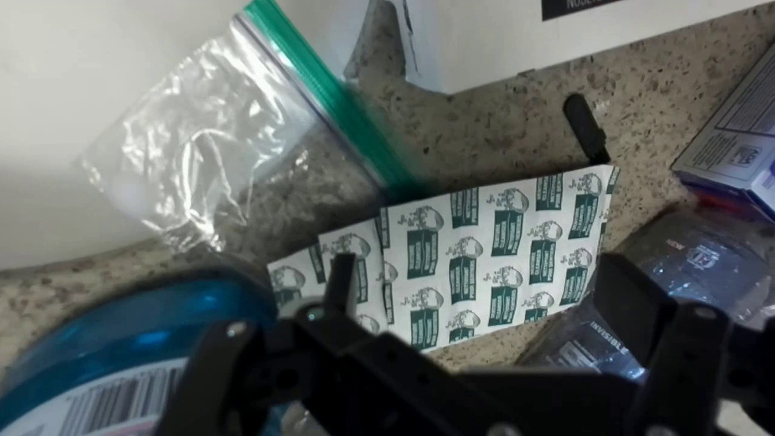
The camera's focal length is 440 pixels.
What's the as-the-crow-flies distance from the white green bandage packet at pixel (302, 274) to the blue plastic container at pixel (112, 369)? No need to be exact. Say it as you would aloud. eight centimetres
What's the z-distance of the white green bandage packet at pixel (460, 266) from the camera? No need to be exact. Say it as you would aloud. twenty-three centimetres
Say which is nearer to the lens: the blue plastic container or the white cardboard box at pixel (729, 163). the blue plastic container
